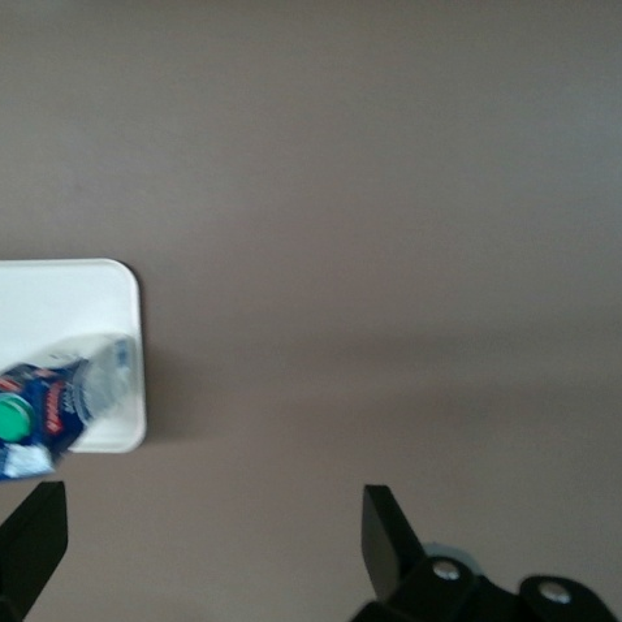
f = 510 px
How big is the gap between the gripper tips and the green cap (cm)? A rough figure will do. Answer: 28
